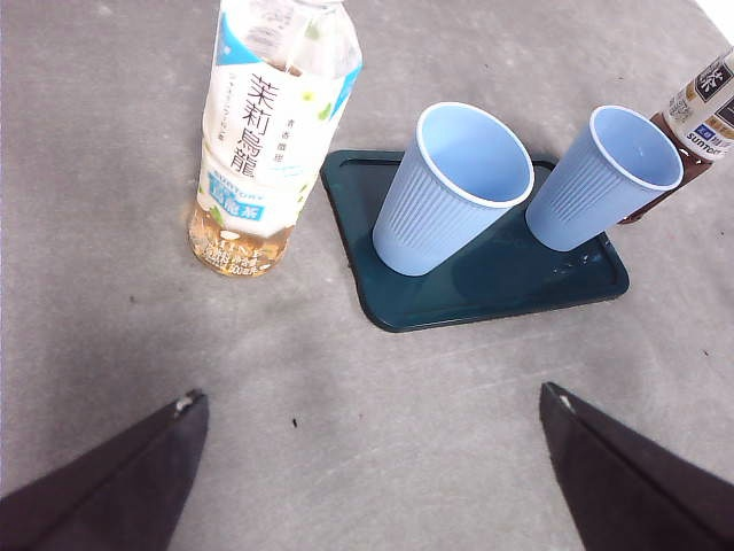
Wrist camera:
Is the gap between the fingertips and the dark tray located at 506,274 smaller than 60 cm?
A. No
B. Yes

B

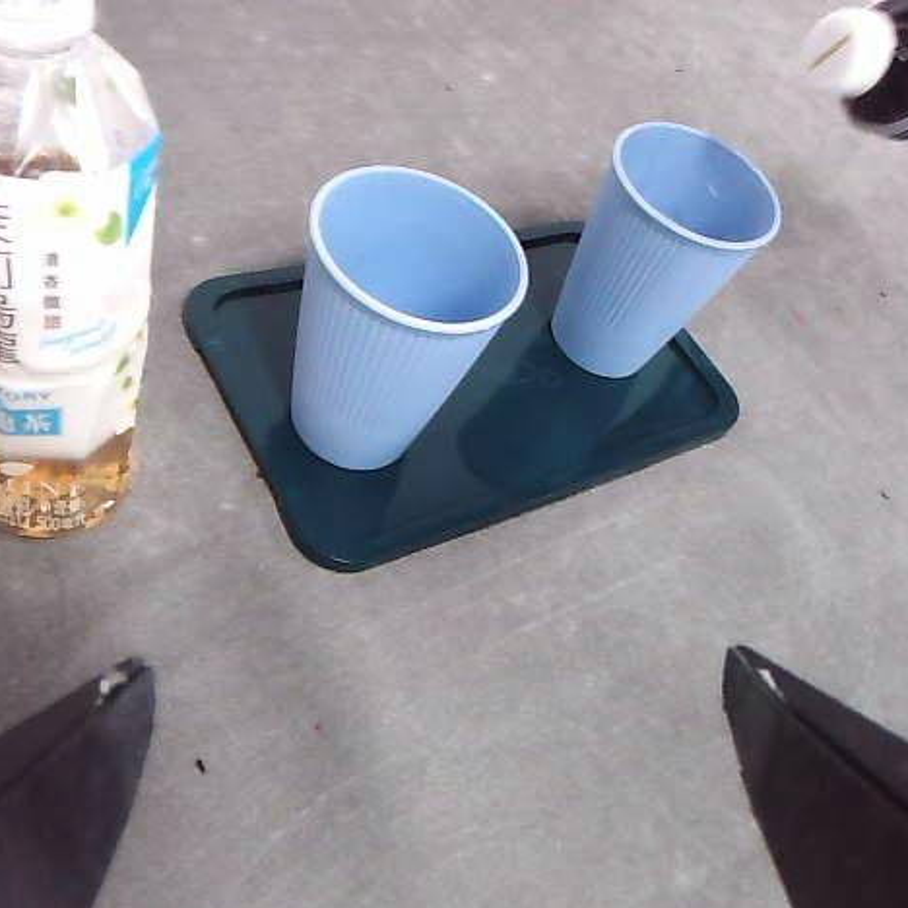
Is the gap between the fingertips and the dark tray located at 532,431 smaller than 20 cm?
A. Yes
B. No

B

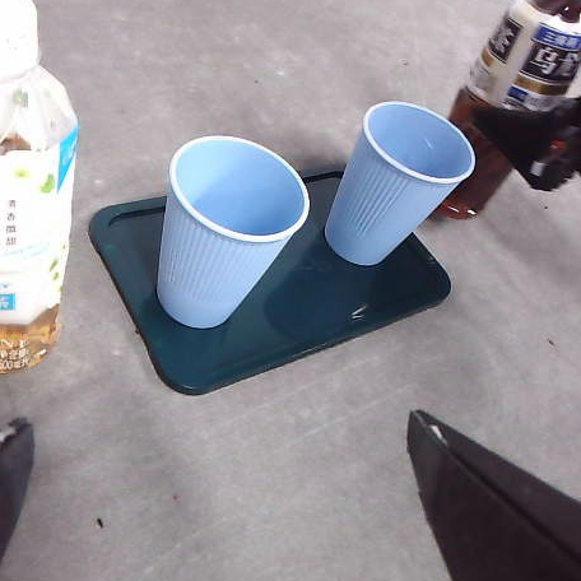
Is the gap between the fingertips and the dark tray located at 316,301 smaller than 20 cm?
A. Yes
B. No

B

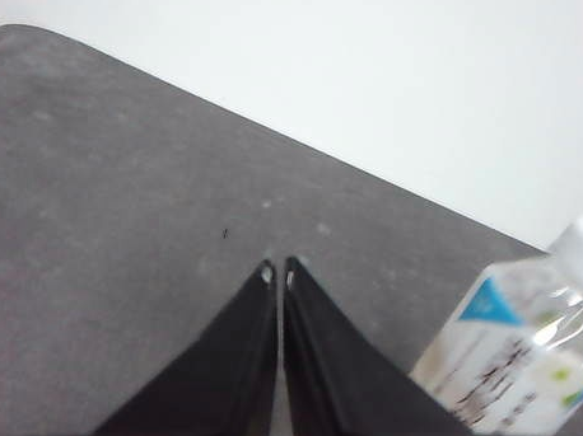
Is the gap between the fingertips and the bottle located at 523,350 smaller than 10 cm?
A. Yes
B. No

B

